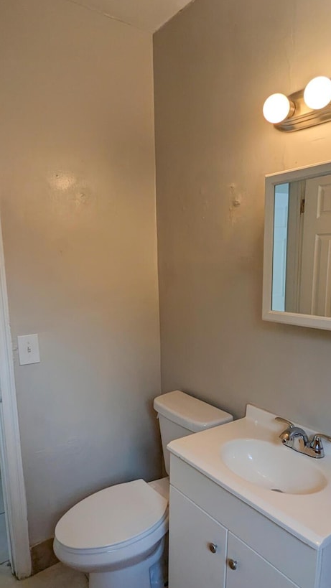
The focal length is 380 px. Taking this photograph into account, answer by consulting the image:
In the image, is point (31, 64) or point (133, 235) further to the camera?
point (133, 235)

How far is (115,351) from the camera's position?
196 centimetres

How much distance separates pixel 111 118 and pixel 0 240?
0.79m

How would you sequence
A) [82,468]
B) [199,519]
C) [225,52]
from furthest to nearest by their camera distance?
[82,468] > [225,52] > [199,519]

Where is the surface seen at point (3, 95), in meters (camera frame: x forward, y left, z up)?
(1.61, 0.64, 0.78)

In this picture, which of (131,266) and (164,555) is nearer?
(164,555)

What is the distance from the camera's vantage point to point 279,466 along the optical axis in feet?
4.23

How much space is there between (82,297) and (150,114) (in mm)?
985

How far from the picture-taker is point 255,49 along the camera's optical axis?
4.71 ft

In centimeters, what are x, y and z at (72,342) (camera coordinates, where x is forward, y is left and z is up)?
(182, 44, -24)

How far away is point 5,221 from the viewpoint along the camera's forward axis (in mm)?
1628

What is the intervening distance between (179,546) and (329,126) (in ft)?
4.99

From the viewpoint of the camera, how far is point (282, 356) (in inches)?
54.4

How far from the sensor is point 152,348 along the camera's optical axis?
209 cm

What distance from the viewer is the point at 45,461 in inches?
69.8

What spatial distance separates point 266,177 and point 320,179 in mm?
201

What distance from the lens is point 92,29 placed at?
1800 millimetres

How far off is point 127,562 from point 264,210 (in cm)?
141

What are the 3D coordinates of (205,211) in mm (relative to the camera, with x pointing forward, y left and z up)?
(1707, -179, 357)

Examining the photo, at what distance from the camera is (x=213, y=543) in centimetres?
116

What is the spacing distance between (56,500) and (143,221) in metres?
1.46

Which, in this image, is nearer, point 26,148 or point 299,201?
point 299,201

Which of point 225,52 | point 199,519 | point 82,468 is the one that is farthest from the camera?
point 82,468
